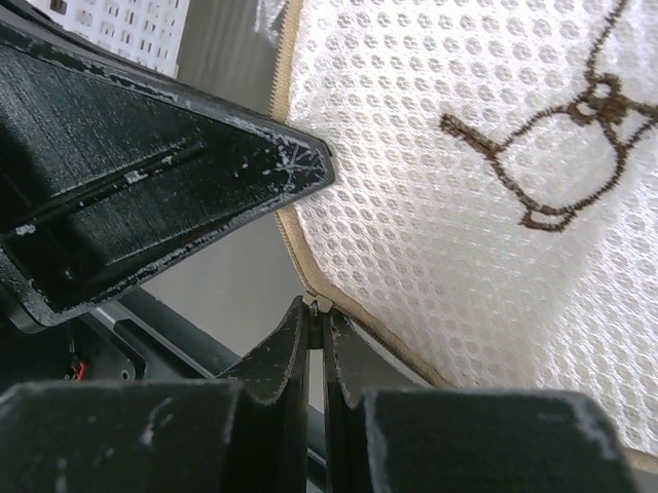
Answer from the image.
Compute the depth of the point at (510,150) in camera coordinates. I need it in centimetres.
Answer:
9.9 centimetres
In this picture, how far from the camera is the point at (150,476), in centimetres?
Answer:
2.9 centimetres
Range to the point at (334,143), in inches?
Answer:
4.4 inches
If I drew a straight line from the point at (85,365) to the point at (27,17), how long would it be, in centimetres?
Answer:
31.7 centimetres
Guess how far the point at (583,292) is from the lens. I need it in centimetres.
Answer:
10.0 centimetres
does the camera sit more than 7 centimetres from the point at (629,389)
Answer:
Yep
